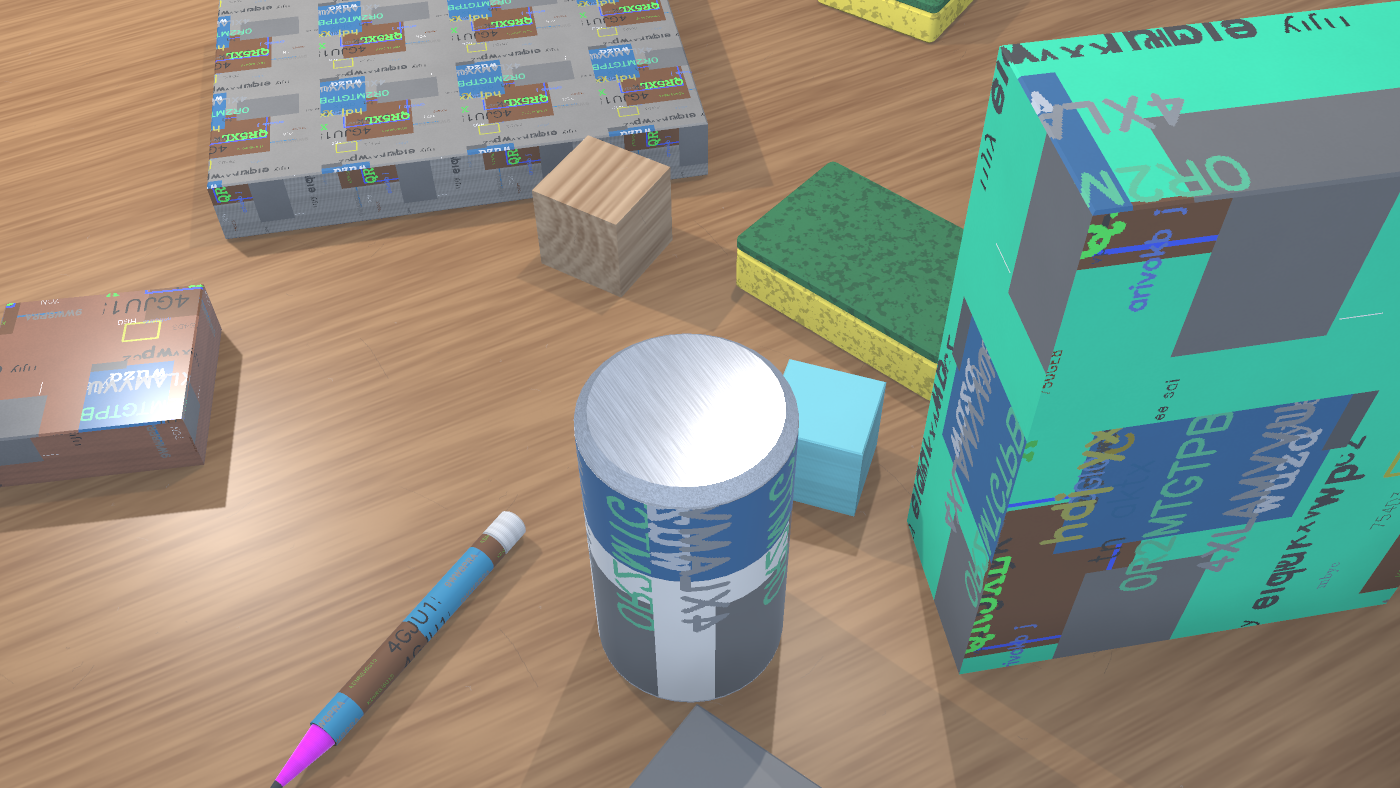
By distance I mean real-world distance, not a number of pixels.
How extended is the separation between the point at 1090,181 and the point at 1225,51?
0.221ft

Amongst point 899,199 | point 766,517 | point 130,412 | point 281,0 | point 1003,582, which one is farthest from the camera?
point 281,0

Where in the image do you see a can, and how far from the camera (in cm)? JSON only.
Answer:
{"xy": [688, 511], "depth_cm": 37.0}

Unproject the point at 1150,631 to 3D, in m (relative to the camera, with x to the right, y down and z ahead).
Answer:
(0.158, 0.083, 0.466)

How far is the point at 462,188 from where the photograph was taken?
0.617 m

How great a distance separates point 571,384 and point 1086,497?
0.772 feet

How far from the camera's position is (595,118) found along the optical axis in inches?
24.37

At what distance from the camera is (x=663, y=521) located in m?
0.375

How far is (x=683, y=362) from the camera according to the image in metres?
0.398

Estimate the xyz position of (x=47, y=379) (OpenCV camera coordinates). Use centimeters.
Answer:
(-25.5, -0.6, 52.0)

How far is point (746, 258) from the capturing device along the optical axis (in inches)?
22.52

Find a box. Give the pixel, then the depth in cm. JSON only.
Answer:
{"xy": [106, 384], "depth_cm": 51.8}

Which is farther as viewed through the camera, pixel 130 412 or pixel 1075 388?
pixel 130 412

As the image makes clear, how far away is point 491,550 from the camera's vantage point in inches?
19.23

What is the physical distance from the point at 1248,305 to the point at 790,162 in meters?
0.335

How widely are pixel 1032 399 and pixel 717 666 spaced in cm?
14.7

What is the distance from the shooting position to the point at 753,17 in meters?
0.726

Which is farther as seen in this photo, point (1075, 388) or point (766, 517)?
point (766, 517)

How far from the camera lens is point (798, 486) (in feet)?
1.663
